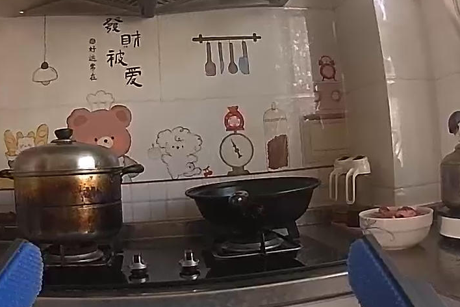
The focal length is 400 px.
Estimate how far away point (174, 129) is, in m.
1.19
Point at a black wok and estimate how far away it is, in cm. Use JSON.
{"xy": [258, 201], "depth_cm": 80.6}
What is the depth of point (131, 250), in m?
0.95
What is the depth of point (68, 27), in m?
1.18
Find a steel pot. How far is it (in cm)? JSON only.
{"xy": [67, 181], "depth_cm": 78.9}
